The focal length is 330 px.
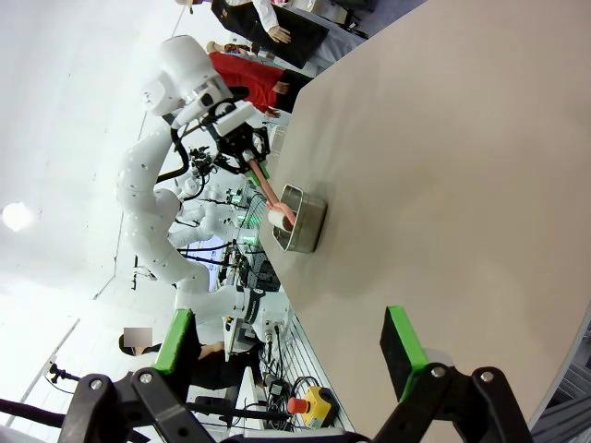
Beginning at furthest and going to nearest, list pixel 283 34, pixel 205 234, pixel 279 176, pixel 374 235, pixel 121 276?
pixel 121 276
pixel 205 234
pixel 283 34
pixel 279 176
pixel 374 235

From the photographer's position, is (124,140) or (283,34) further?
(124,140)

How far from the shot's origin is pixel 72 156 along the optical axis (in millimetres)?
3721

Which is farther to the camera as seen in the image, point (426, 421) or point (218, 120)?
point (218, 120)

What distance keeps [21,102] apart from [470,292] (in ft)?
17.551

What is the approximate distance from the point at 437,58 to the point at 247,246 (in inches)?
78.38

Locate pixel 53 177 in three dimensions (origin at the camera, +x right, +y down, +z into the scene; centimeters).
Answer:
(-339.1, -68.9, 370.6)

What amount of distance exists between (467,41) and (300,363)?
0.921 meters

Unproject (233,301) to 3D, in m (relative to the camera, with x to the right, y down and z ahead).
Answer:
(-0.220, 0.250, 1.096)

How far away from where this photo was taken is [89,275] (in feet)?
14.313

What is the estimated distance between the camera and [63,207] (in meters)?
3.848

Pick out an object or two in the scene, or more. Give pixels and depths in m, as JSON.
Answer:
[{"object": "table", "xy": [462, 185], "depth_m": 0.302}]

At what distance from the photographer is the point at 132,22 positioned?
3.459 m

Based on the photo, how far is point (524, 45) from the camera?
0.234 m

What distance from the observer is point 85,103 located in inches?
141.11

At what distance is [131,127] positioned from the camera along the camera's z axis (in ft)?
12.661

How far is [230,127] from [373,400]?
47.8 cm

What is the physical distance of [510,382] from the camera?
19.3 centimetres
